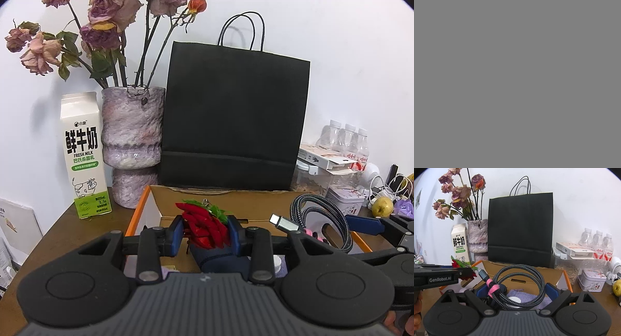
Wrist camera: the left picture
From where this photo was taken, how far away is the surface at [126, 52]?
0.357 m
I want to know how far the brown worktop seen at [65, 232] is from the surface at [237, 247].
0.328 m
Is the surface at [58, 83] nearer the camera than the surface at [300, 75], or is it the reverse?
the surface at [300, 75]
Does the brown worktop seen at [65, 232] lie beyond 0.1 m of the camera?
yes
